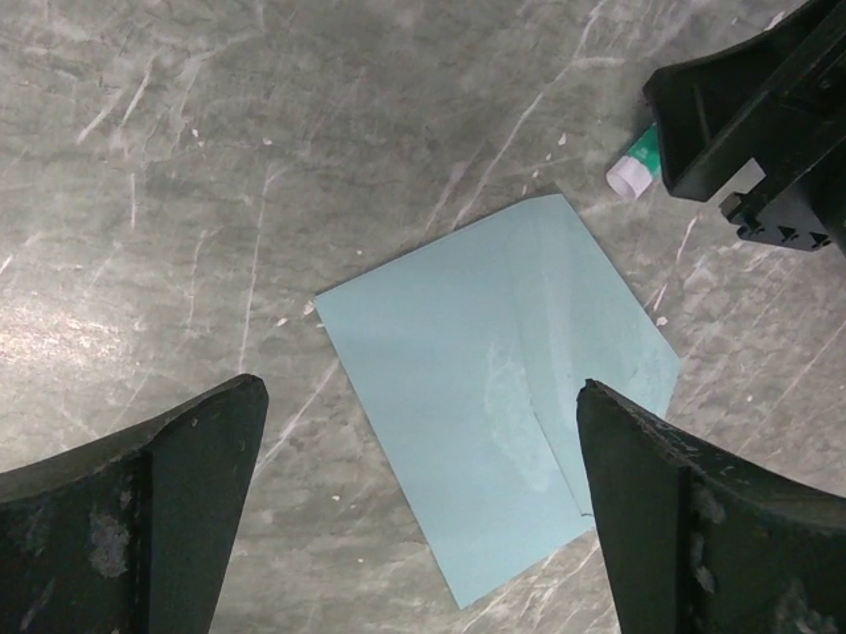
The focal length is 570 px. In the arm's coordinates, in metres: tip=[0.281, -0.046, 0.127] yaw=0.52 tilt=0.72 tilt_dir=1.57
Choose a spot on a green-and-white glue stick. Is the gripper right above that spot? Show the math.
Green-and-white glue stick: at (636, 168)
Spot straight below the gripper: (324, 291)
Gap right in the image ≈ 0.152 m
Gap up in the image ≈ 0.054 m
Image right, in the arm's axes = (cos(yaw), sin(yaw)) = (cos(0.52), sin(0.52)) = (0.868, 0.497)
Image up, in the arm's axes = (-sin(yaw), cos(yaw)) = (-0.497, 0.868)
Move = gap right × image right + gap up × image up = 0.152 × (0.868, 0.497) + 0.054 × (-0.497, 0.868) = (0.105, 0.122) m
Target = tip + move = (0.281, -0.046) + (0.105, 0.122) = (0.386, 0.076) m
Length of the move = √(0.105² + 0.122²) = 0.161 m
Lined up (within 0.02 m)? 0.161 ≥ 0.02, so no
